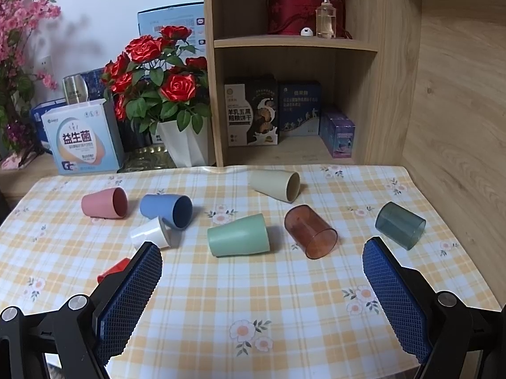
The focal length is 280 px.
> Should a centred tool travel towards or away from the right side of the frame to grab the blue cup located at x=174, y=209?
away from
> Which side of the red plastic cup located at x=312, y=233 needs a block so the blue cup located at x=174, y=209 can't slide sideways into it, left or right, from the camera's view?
left
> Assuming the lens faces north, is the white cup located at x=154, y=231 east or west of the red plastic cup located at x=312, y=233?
west
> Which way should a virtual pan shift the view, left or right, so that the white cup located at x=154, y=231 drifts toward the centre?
left
